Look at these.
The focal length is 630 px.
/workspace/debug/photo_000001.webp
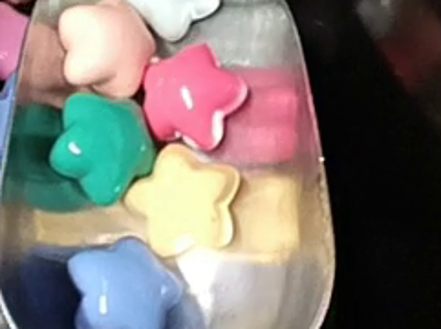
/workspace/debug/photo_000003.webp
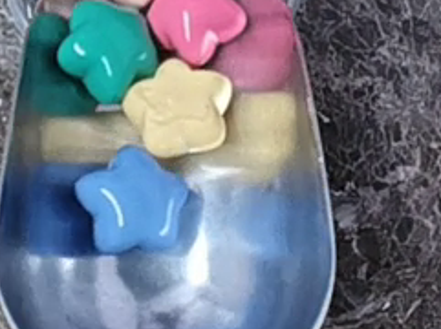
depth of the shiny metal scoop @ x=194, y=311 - 10.7 cm
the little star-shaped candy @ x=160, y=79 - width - 2.2 cm
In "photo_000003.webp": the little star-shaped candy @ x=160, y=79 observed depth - 13.1 cm
